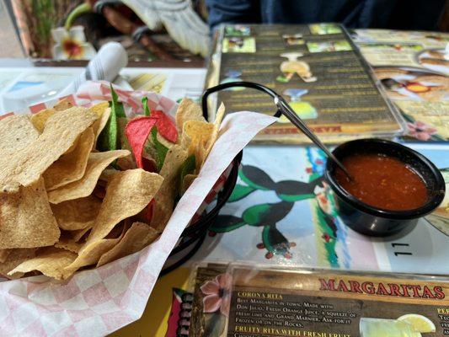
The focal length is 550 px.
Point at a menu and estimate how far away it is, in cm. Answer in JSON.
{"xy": [302, 81], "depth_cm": 68.6}
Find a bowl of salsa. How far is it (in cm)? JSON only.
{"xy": [383, 186], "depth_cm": 46.8}
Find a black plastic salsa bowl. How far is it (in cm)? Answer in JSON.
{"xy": [375, 215], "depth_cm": 43.6}
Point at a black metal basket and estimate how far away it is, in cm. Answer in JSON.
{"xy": [222, 197], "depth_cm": 43.3}
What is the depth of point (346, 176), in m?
0.477
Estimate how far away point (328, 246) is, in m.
0.466
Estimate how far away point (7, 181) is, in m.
0.392
